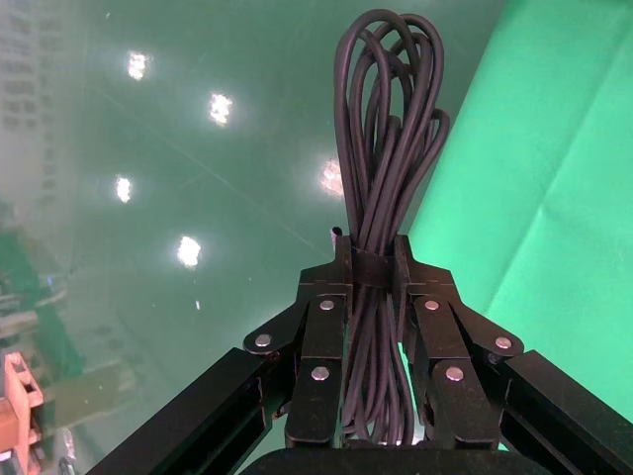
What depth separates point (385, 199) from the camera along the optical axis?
0.15 metres

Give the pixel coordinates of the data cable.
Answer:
(385, 148)

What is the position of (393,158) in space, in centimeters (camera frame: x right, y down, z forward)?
(2.7, -2.7, 14.4)

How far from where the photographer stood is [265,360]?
3.90 inches

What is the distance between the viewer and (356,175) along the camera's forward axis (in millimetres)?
153

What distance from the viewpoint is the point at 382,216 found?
148mm

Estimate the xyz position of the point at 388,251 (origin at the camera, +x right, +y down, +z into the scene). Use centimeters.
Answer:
(2.7, 0.5, 15.4)

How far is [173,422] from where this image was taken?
0.08 meters

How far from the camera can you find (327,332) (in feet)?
0.35

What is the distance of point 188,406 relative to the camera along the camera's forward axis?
87 mm

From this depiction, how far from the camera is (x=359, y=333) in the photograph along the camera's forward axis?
15.3 cm

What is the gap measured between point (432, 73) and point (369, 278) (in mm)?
73

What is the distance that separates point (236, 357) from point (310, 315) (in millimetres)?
23
